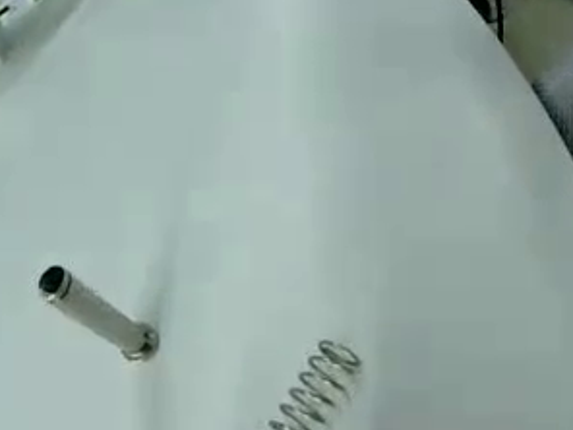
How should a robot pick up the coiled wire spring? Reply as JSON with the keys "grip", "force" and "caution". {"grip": "close the fingers across the sides of the coil near its middle", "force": "light", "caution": "avoid squashing or stretching the coils, and watch for it rolling"}
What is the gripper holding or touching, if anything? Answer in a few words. Nothing that can be seen
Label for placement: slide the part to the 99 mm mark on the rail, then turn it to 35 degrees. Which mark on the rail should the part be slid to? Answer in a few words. The 99 mm mark
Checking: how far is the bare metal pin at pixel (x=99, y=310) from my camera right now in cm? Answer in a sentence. In camera coordinates, the bare metal pin at pixel (x=99, y=310) has a depth of 12.0 cm.
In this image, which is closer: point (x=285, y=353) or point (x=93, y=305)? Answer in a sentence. Between point (x=285, y=353) and point (x=93, y=305), the one closer to the camera is point (x=93, y=305).
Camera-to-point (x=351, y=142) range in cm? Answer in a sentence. The distance from the camera to point (x=351, y=142) is 19.3 cm.
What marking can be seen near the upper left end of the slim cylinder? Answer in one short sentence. A thin dark band runs around it just below its dark tip.
